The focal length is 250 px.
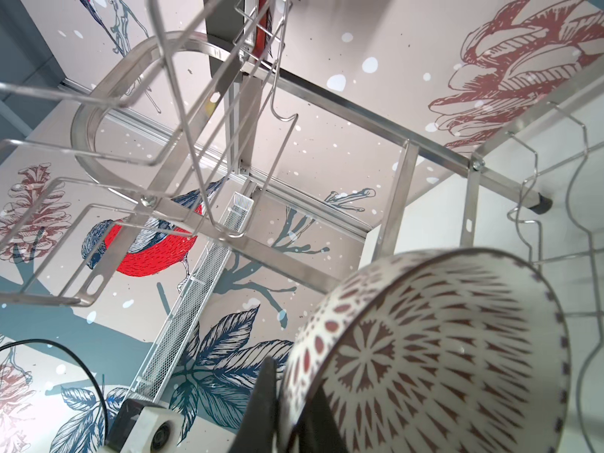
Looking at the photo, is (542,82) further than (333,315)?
Yes

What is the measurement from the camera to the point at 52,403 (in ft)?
1.611

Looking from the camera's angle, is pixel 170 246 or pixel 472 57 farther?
pixel 170 246

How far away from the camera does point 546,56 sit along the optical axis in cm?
30.9

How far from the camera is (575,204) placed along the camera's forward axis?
0.240 m

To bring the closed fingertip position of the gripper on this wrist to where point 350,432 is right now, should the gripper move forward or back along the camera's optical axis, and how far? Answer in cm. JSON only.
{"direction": "forward", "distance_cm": 2.5}

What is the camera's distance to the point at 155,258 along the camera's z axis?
620mm

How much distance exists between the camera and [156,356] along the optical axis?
20.60 inches

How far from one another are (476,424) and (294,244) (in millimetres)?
612

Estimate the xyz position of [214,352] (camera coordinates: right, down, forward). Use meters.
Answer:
(-0.206, 0.277, 0.590)

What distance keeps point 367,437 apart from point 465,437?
4.2 centimetres

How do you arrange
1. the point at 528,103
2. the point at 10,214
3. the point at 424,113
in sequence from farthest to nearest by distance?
the point at 10,214 > the point at 424,113 > the point at 528,103

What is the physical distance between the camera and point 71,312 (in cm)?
54.5

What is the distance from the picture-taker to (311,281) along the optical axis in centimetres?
19.0

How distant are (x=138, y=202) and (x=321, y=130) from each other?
0.429 m

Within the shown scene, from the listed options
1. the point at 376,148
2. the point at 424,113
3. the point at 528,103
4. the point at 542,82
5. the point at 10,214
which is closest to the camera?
the point at 542,82

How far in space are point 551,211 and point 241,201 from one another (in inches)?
21.21

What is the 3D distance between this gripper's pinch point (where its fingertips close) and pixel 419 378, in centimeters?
7.7

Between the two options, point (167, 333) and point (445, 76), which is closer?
point (445, 76)

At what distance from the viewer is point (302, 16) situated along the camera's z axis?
0.368 metres

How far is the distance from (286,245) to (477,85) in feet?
1.672

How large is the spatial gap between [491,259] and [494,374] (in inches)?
2.40

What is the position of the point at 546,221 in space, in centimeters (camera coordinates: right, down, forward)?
(23.3, -0.5, 25.8)

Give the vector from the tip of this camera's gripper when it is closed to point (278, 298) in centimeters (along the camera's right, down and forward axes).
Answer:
(-5.6, 12.5, 57.0)

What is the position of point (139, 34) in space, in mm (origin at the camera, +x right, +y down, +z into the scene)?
(-324, -357, 480)

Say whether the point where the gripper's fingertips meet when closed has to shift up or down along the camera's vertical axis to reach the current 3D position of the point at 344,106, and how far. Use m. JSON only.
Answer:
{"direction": "up", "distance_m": 0.158}

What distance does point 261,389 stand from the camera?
7.6 centimetres
